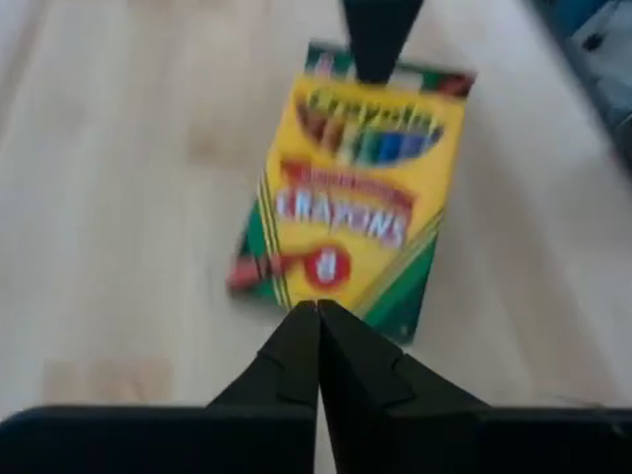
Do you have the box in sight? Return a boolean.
true
